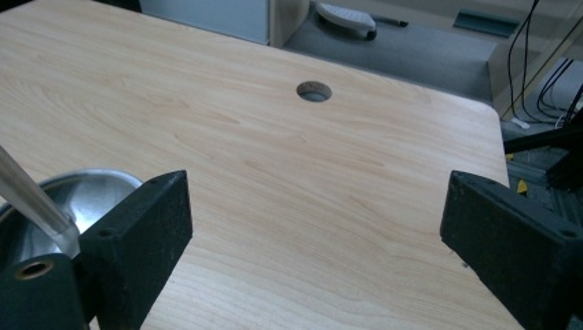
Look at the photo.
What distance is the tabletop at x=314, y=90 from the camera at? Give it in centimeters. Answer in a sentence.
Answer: In this image, the depth of the tabletop at x=314, y=90 is roughly 42.5cm.
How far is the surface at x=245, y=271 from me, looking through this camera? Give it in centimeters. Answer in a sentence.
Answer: From where the picture was taken, the surface at x=245, y=271 is about 24.5cm away.
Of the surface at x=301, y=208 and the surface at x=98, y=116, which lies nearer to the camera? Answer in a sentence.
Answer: Of the two, the surface at x=301, y=208 and the surface at x=98, y=116, the one nearest the camera is the surface at x=301, y=208.
